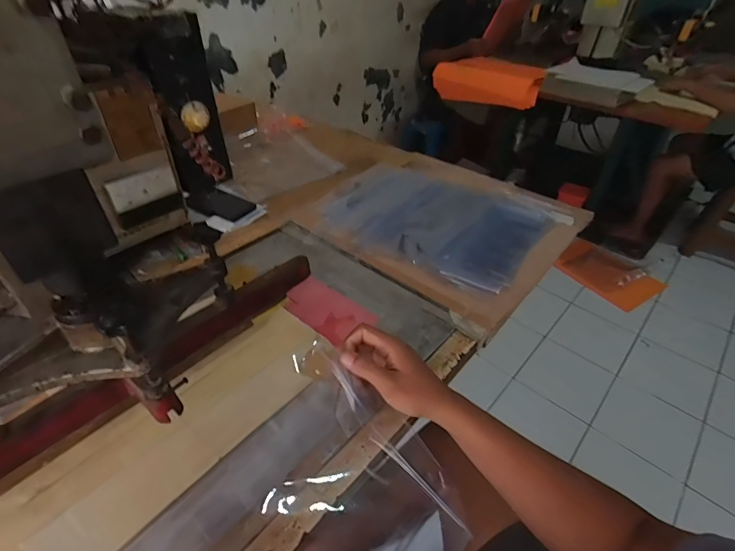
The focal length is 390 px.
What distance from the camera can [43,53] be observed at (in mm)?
238

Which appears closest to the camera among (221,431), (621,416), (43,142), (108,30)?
(43,142)

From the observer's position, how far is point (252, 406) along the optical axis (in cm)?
47.1

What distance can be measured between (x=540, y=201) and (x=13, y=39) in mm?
875

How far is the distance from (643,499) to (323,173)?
161.9 cm

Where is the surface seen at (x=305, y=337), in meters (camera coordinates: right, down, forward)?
(-0.088, 0.088, 0.559)

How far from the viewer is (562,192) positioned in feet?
7.979

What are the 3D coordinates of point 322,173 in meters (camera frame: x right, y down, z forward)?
(-0.111, -0.255, 0.975)

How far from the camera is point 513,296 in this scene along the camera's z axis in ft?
2.061

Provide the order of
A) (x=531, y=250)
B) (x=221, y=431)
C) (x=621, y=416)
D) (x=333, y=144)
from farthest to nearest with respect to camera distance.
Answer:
(x=621, y=416)
(x=333, y=144)
(x=531, y=250)
(x=221, y=431)

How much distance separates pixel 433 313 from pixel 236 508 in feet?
1.184

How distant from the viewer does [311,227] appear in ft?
2.561

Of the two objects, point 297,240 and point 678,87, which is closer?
point 297,240

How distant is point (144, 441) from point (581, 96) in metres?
2.321

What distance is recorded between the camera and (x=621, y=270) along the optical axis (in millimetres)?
2147

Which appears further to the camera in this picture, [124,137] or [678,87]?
[678,87]

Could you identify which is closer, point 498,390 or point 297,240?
point 297,240

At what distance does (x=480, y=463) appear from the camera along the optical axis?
44.8cm

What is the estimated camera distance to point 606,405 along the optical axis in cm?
178.9

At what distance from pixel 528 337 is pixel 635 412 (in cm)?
57.0

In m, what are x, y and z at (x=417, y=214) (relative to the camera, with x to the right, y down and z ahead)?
(0.105, -0.127, 0.815)

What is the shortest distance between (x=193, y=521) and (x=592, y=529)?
397mm

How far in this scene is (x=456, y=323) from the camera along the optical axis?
1.926 feet
